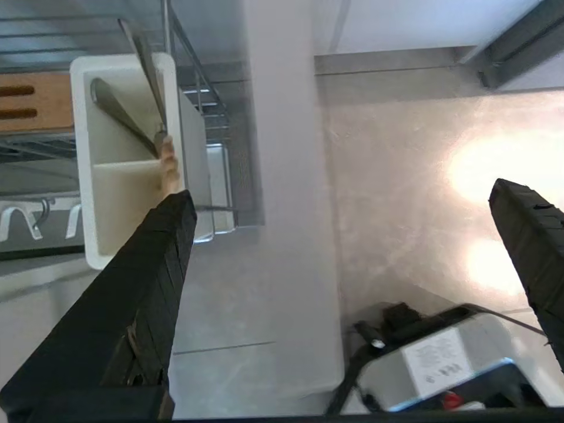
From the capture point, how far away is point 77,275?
0.505m

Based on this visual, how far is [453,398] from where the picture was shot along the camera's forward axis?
62.5cm

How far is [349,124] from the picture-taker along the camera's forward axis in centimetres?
85.0

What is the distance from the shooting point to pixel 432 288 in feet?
2.826

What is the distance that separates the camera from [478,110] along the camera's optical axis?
2.785 feet

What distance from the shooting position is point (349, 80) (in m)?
0.847

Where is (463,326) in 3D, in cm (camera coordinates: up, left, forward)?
(-19.8, -30.9, 62.4)

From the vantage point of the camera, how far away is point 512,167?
0.853 meters

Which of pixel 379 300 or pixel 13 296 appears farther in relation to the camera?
pixel 379 300

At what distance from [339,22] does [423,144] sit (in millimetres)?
362

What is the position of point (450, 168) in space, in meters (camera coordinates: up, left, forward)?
(0.098, -0.390, 0.853)

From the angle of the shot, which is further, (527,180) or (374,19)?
(527,180)

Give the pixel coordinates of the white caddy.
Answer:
[113, 170]

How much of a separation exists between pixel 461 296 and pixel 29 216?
0.839 meters

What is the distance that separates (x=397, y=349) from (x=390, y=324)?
0.159m

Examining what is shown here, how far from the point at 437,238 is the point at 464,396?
349 millimetres

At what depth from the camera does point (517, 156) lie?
85.2cm

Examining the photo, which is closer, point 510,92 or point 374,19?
point 374,19
